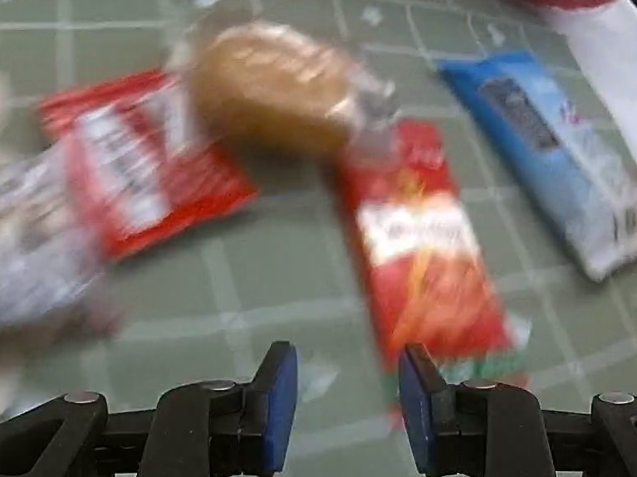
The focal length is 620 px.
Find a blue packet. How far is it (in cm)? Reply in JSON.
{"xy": [541, 150], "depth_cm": 31.0}
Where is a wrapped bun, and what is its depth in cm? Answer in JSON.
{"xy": [276, 92], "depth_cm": 22.6}
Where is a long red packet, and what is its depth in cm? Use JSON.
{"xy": [425, 254], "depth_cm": 25.1}
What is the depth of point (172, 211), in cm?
21.7
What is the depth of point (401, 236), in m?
0.251
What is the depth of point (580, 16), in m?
0.480
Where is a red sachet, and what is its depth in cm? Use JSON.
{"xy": [144, 166], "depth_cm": 22.3}
